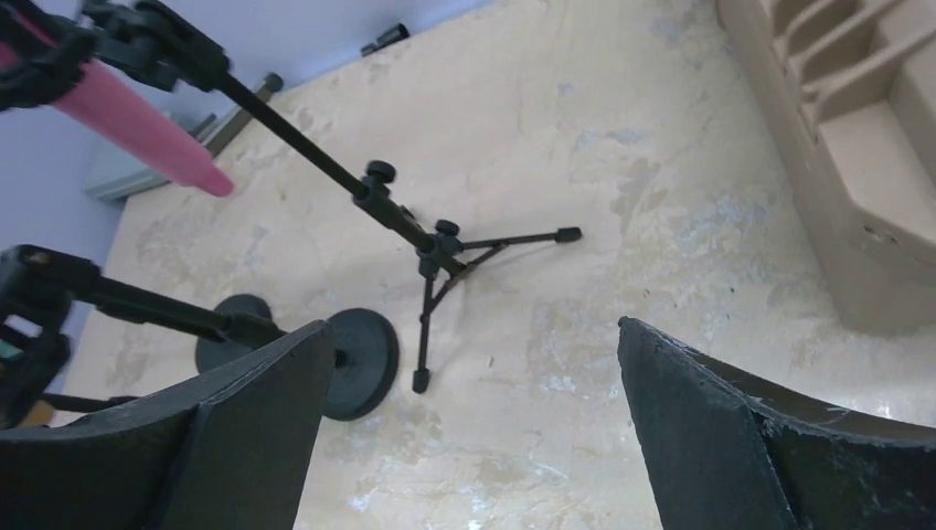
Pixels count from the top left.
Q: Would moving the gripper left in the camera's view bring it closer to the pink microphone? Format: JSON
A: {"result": "yes"}
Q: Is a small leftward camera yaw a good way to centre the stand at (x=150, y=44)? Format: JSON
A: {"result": "yes"}
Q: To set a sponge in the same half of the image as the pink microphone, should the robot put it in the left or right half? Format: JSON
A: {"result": "left"}
